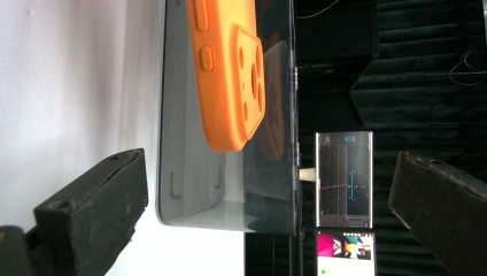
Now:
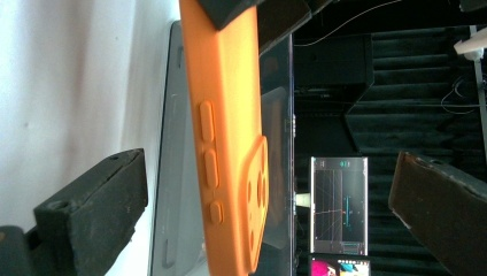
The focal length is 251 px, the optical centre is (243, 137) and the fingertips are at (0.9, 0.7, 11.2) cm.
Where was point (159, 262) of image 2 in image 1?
[166, 191]
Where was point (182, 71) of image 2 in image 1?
[181, 8]
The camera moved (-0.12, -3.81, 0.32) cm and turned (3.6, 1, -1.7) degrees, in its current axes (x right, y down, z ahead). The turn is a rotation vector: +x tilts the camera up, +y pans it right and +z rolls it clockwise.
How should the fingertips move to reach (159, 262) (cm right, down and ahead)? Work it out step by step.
Match in image 1: (166, 191)
Lens distortion: small
With the camera's turn undone = (166, 191) rotated by (-3.6, -1, 1.7) degrees = (158, 206)
Disparity in y = 206 - 262 = -56 px
Pixels from centre = 206 - 137 = 69 px
Depth = (focal length * move down - pixels from centre * move ahead) / disparity = (251 * (-3.81) - 69 * 0.32) / (-56) = (-956.31 - 22.08) / (-56) = -978.39 / (-56) = 17.5 cm
Right of the camera = (x - centre x) * depth / focal length = (159 - 243) * 17.5 / 251 = -5.9 cm
Down from the camera = (y - centre y) * depth / focal length = (262 - 137) * 17.5 / 251 = 8.7 cm
From the fingertips = (right, down, depth) - fingertips = (-5.9, 8.7, 17.5) - (0.9, 0.7, 11.2) = (-6.8, 8.0, 6.3) cm
Between the fingers? no
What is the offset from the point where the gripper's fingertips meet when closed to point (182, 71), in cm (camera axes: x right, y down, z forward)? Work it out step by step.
Match in image 1: (181, 8)
Lens distortion: small
With the camera's turn undone = (181, 8) rotated by (-3.6, -1, 1.7) degrees = (182, 25)
Disparity in y = 25 - 71 = -46 px
Pixels from centre = 25 - 137 = -112 px
Depth = (focal length * move down - pixels from centre * move ahead) / disparity = (251 * (-3.81) - (-112) * 0.32) / (-46) = (-956.31 - (-35.84)) / (-46) = -920.47 / (-46) = 20.0 cm
Right of the camera = (x - centre x) * depth / focal length = (182 - 243) * 20.0 / 251 = -4.9 cm
Down from the camera = (y - centre y) * depth / focal length = (71 - 137) * 20.0 / 251 = -5.3 cm
From the fingertips = (right, down, depth) - fingertips = (-4.9, -5.3, 20.0) - (0.9, 0.7, 11.2) = (-5.8, -6.0, 8.8) cm
Between the fingers? no
